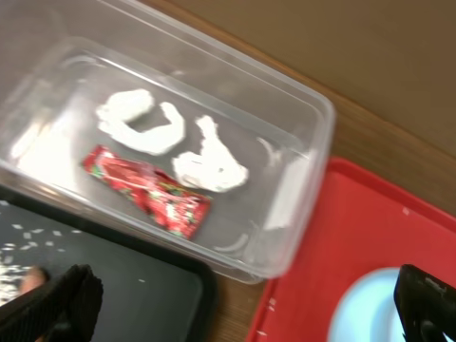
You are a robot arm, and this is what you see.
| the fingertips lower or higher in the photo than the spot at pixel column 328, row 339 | higher |
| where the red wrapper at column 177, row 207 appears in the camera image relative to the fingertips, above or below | above |
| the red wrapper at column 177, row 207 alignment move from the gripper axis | 7.4 centimetres to the left; 10.3 centimetres down |
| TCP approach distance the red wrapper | 20.2 centimetres |
